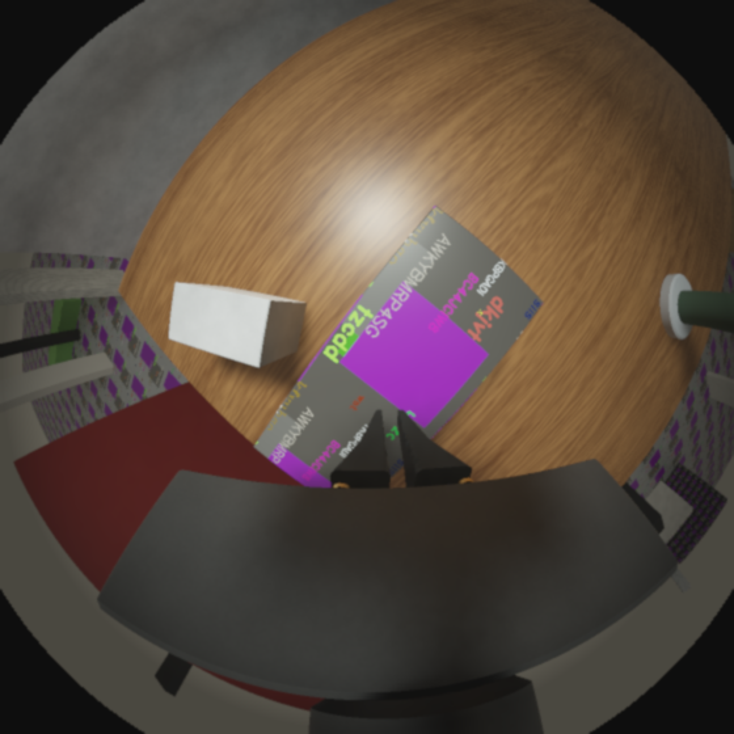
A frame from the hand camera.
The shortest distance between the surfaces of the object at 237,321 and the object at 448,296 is 1.3 inches.
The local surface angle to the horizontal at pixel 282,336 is 90 deg.
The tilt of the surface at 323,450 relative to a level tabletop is 0 deg.
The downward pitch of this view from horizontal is 77 deg.
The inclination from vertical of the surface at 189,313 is 90 deg.
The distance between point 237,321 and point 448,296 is 5.4 inches.
